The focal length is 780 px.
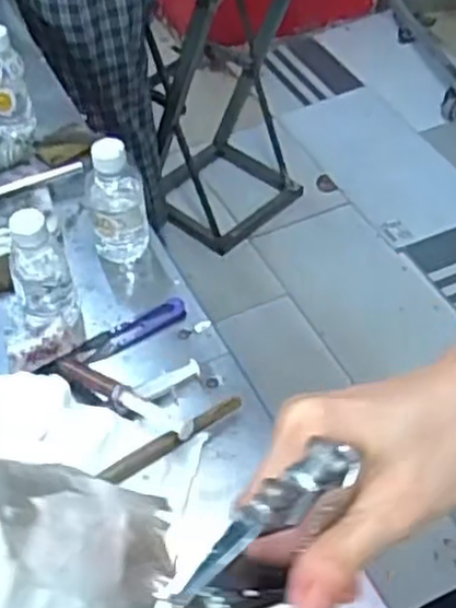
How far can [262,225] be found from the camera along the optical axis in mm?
2058

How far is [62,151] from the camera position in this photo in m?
0.963

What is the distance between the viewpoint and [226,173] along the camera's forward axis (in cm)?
224.3

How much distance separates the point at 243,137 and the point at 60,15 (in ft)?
3.436

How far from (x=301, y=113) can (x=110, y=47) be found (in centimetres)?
111.4

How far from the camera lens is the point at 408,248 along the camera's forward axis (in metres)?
2.023

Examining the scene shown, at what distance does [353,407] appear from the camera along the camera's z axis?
0.289 metres

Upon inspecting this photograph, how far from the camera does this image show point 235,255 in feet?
6.485

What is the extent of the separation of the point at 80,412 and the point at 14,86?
47.8cm

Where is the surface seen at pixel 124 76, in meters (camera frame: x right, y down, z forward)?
(-0.194, -0.413, 1.437)

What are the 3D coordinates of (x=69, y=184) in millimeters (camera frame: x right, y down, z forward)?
(-192, -142, 927)

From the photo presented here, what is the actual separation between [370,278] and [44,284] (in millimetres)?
1330

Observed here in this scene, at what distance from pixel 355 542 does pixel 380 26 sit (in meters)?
2.656

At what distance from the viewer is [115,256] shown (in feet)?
2.733

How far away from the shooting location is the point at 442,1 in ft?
8.950

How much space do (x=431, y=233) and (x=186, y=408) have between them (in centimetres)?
148.3

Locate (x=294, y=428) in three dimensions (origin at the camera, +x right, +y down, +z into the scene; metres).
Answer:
(0.024, 0.047, 0.288)

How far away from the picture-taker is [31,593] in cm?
23.3
